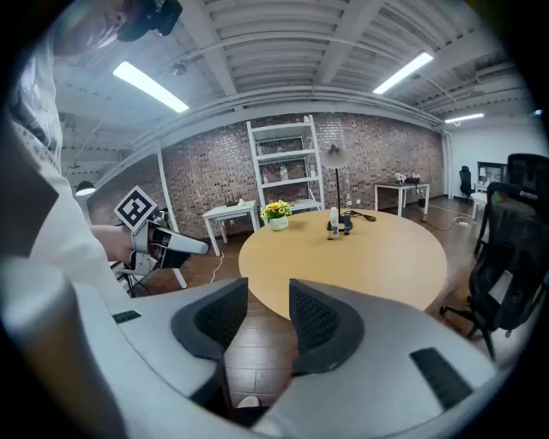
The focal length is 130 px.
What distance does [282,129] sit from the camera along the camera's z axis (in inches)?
71.35

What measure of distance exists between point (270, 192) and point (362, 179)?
2.127m

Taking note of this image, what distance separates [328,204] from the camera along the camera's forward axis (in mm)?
2689

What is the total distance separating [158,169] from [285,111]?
10.469 feet

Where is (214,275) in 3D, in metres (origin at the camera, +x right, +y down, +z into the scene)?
(-0.781, 0.849, 1.593)

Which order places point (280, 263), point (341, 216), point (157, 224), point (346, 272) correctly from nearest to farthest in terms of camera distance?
1. point (157, 224)
2. point (346, 272)
3. point (280, 263)
4. point (341, 216)

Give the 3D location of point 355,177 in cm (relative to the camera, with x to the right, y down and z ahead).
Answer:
(187.9, -80.9, 254.9)

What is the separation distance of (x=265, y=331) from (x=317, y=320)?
3.810 feet

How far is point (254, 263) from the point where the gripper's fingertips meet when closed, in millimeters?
442

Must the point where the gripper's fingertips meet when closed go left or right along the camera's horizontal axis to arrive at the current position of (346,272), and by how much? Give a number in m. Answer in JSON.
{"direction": "right", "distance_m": 0.247}

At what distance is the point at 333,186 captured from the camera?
2.599m

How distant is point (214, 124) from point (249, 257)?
9.399ft

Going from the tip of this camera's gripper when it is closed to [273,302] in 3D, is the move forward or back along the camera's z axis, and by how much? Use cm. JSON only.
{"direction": "forward", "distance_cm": 20.8}

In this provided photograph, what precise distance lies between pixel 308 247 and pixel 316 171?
7.561 ft

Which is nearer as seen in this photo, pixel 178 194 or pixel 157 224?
pixel 157 224

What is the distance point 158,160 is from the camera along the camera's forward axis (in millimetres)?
2227

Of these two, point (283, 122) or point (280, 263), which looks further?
point (283, 122)

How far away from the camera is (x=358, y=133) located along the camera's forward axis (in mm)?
2313

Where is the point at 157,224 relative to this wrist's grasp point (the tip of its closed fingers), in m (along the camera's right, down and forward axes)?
(-0.206, -0.034, 0.088)

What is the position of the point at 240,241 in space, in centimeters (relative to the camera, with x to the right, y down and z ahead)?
(-63.6, 56.0, 256.3)

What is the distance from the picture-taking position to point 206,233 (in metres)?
2.829

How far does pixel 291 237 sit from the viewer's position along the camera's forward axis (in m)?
0.691

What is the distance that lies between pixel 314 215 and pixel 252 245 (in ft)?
1.844

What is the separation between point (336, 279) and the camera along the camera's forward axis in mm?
344

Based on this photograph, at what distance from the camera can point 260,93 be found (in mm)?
1730

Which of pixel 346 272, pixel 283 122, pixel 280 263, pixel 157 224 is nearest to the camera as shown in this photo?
pixel 157 224

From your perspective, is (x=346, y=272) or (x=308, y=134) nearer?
(x=346, y=272)
